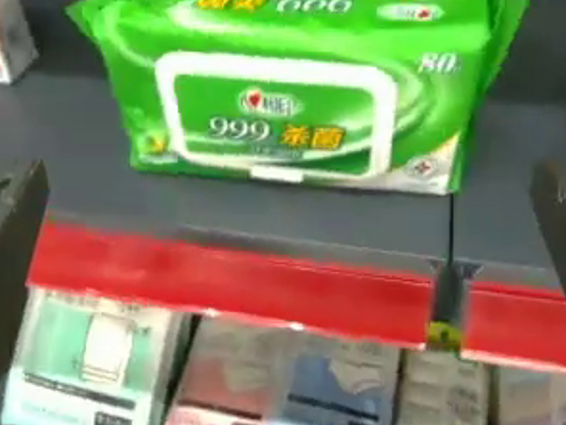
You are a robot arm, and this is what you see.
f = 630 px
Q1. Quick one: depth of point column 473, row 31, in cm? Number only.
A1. 27.6

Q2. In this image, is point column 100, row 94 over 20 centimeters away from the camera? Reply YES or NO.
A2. YES

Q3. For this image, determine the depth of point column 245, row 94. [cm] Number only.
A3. 30.3

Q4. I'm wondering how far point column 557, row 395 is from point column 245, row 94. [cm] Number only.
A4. 54.7

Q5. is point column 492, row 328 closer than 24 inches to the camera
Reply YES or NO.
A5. YES

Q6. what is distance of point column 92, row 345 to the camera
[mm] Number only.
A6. 705

